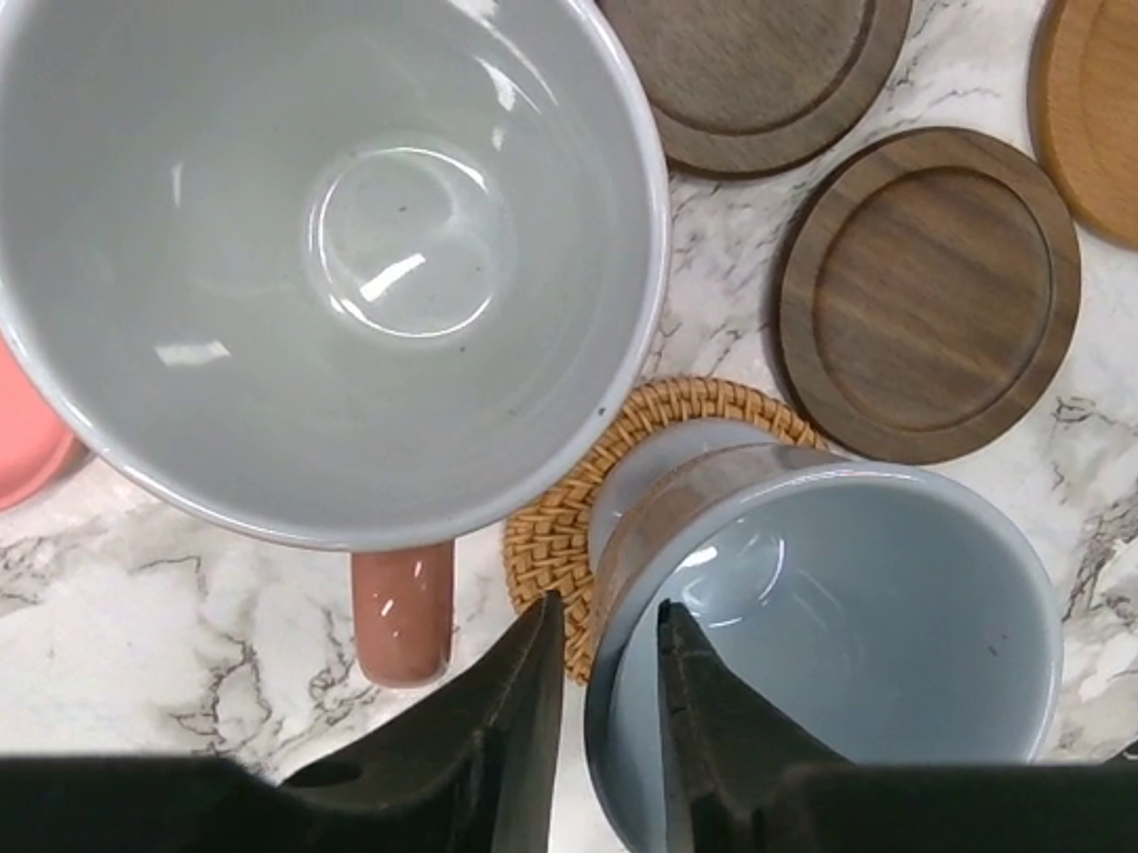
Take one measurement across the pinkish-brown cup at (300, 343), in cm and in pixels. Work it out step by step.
Real size ≈ 7.6 cm
Opposite edges: (7, 343), (648, 343)
Size in the image = 648 - 7 = 641 px
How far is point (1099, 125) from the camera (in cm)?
21.7
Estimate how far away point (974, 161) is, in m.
0.213
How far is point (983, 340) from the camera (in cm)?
23.0
